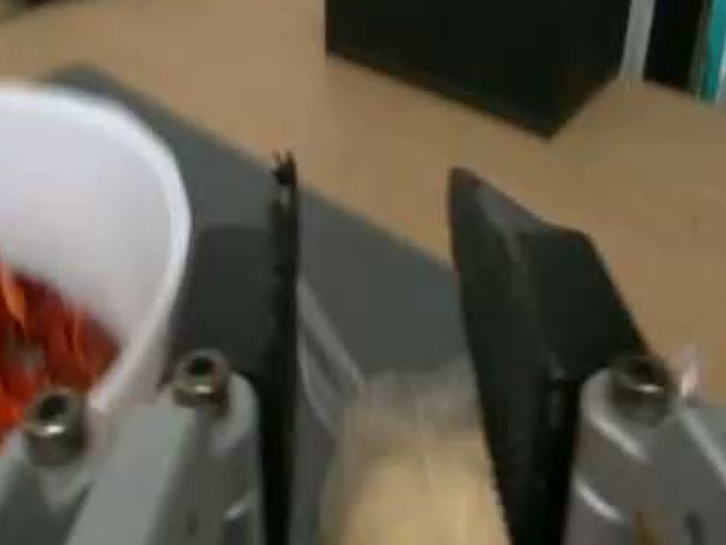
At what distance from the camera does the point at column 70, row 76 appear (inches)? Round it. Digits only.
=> 23
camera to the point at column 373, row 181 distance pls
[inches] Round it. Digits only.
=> 18
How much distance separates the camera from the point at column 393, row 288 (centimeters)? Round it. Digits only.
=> 39
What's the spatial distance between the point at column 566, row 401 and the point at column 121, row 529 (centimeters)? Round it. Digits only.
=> 5
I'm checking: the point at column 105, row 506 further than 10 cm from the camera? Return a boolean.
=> false
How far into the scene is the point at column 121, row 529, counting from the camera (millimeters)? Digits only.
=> 65
